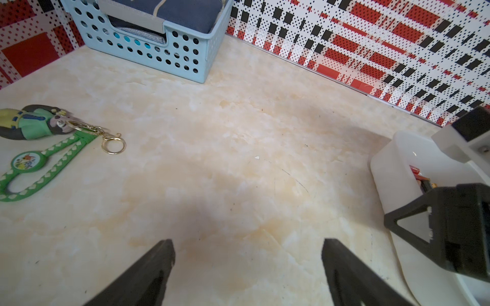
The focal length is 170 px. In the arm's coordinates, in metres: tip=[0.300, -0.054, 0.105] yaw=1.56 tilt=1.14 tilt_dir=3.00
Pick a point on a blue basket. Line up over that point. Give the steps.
Blue basket: pixel (167, 58)
Spot straight below the gripper: (219, 268)
Offset right in the image ≈ -0.116 m
Offset up in the image ≈ 0.264 m
Image right, in the arm's axes = (cos(yaw), sin(yaw)) = (cos(1.56), sin(1.56)) = (0.011, 1.000)
Image up, in the arm's axes = (-sin(yaw), cos(yaw)) = (-1.000, 0.011)
Move = offset right × image right + offset up × image up = -0.116 × (0.011, 1.000) + 0.264 × (-1.000, 0.011) = (-0.265, -0.113) m
Target = tip + move = (0.300, -0.054) + (-0.265, -0.113) = (0.035, -0.167) m
Distance to move = √((-0.265)² + (-0.113)²) = 0.288 m
Lined up before the move (within 0.02 m)? 0.288 ≥ 0.02, so no
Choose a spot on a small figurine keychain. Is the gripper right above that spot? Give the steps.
Small figurine keychain: pixel (84, 135)
Spot straight below the gripper: (219, 268)
Offset right in the image ≈ -0.170 m
Offset up in the image ≈ 0.117 m
Image right, in the arm's axes = (cos(yaw), sin(yaw)) = (cos(1.56), sin(1.56)) = (0.011, 1.000)
Image up, in the arm's axes = (-sin(yaw), cos(yaw)) = (-1.000, 0.011)
Move = offset right × image right + offset up × image up = -0.170 × (0.011, 1.000) + 0.117 × (-1.000, 0.011) = (-0.119, -0.169) m
Target = tip + move = (0.300, -0.054) + (-0.119, -0.169) = (0.181, -0.223) m
Distance to move = √((-0.119)² + (-0.169)²) = 0.207 m
Lined up (within 0.02 m)? 0.207 ≥ 0.02, so no
